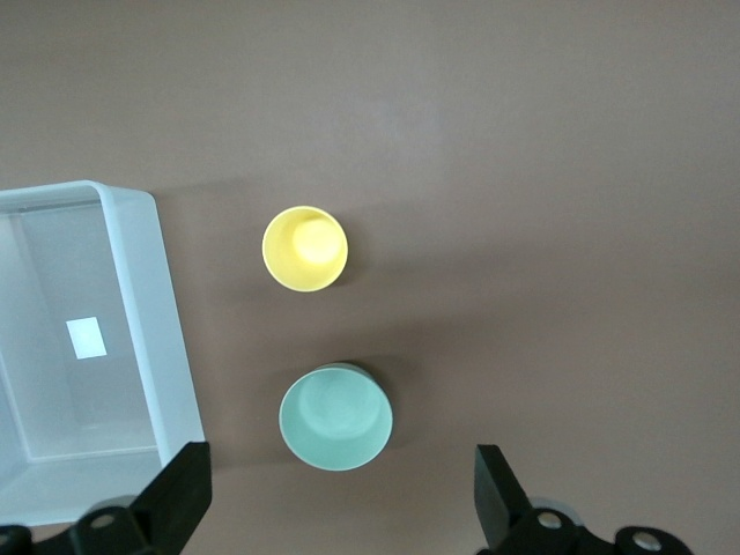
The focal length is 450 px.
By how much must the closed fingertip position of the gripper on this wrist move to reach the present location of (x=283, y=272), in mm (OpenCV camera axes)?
(-77, -72, 272)

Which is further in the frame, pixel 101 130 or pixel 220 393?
pixel 220 393

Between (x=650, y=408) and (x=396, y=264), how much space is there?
0.340 m

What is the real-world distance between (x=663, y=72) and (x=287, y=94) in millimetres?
375

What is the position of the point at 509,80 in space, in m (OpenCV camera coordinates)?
(0.136, -0.202, 0.445)

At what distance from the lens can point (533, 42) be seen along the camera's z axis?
0.437 metres

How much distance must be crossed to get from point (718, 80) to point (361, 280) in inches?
16.13

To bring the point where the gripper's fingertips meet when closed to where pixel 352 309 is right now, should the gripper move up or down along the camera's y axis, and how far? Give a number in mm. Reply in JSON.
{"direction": "up", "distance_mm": 33}

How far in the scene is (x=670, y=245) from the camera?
18.70 inches

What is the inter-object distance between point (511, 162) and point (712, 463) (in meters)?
0.430

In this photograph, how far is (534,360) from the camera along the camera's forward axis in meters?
0.504

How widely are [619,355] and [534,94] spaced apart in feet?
0.982

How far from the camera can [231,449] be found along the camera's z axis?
536 millimetres

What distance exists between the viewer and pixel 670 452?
52.4 cm

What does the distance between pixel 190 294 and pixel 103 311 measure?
10.4cm

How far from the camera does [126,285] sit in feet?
1.320

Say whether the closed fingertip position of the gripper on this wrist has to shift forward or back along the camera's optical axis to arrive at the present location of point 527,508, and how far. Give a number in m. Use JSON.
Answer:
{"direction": "back", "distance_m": 0.051}

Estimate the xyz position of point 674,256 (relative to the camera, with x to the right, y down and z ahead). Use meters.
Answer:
(0.323, -0.028, 0.477)

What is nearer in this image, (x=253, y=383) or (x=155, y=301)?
(x=155, y=301)

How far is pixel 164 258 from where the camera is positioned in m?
0.484

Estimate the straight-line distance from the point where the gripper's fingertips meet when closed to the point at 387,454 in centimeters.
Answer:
39.7

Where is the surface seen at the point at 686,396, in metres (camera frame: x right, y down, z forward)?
(0.359, 0.130, 0.510)

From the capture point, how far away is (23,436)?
0.535 metres

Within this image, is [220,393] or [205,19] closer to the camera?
[205,19]

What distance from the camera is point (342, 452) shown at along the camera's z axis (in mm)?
505
